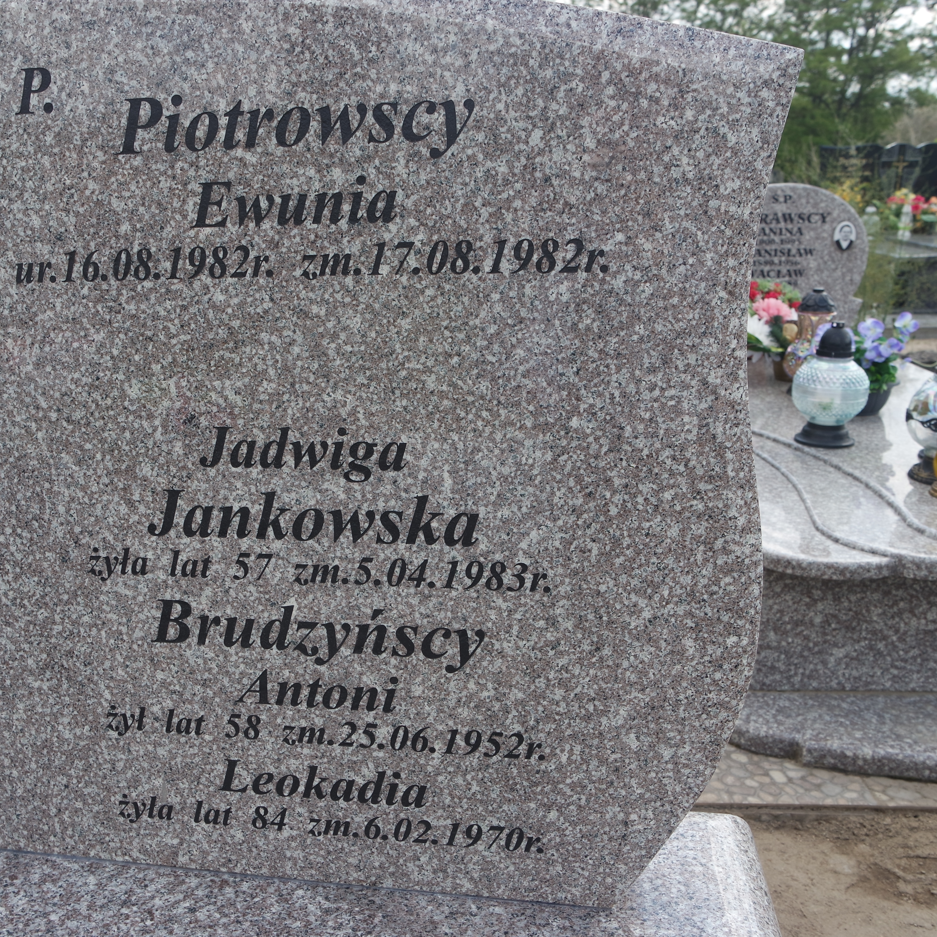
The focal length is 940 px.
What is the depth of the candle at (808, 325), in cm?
278.1
